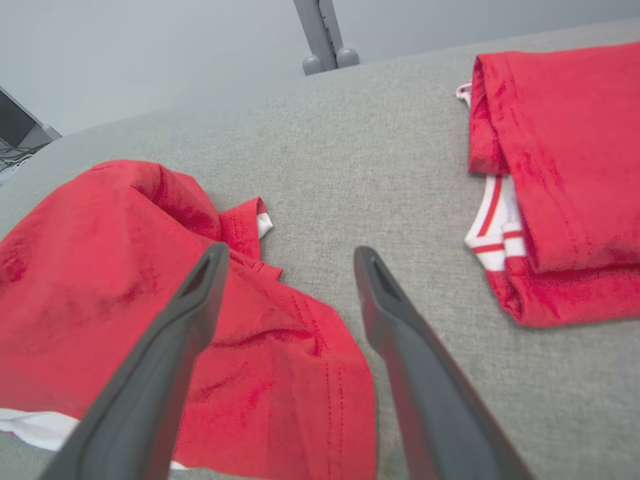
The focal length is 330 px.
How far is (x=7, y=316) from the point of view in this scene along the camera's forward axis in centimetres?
18.0

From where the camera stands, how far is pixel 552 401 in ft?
0.430

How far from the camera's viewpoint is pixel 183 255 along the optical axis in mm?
158

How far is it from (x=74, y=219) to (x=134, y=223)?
0.155 feet

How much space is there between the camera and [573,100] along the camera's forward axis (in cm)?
17.8

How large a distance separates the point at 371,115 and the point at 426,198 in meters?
0.105

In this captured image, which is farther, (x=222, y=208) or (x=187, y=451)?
(x=222, y=208)

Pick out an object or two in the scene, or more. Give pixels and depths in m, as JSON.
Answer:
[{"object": "folded garment", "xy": [603, 153], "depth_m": 0.151}]

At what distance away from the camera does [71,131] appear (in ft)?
3.263

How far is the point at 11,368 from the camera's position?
0.173m

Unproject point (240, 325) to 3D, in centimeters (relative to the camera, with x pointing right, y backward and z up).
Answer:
(-3.5, -14.0, -3.7)

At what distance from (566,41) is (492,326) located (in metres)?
0.282

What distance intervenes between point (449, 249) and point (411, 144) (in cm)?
9.0

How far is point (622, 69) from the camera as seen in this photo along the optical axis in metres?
0.182

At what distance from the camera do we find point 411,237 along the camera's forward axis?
0.187 m

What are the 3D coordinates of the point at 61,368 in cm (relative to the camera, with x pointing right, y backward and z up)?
(-14.3, -16.8, -7.1)

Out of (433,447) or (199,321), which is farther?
(199,321)

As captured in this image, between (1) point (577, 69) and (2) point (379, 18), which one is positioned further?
(2) point (379, 18)
